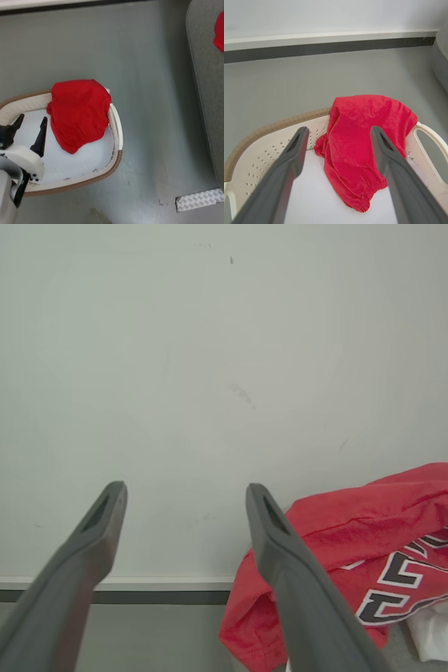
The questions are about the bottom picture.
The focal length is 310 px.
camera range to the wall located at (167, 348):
41.4 cm
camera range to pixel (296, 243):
38.3 cm
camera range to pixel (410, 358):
44.9 cm
